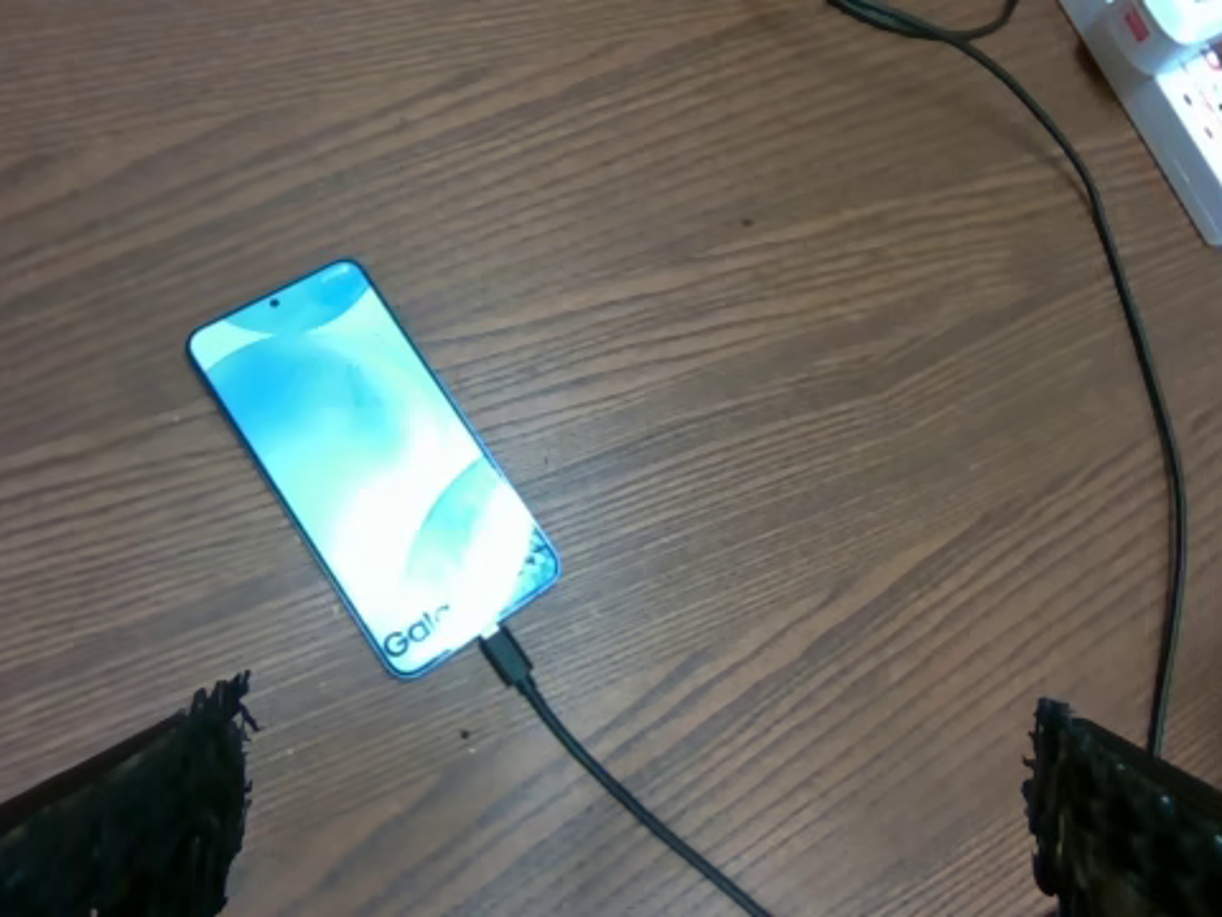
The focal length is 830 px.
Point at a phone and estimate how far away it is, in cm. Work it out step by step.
Location: (426, 538)
Edge pixels: (264, 300), (486, 632)
Span in pixels = sqrt((486 - 264)^2 + (632 - 300)^2) = 399 px
Physical span ≈ 15.7 cm
Depth = focal length * physical span / span in pixels = 830 * 15.7 / 399 = 32.7 cm
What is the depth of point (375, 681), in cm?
30.7
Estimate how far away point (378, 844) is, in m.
0.29
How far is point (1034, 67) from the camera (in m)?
0.48
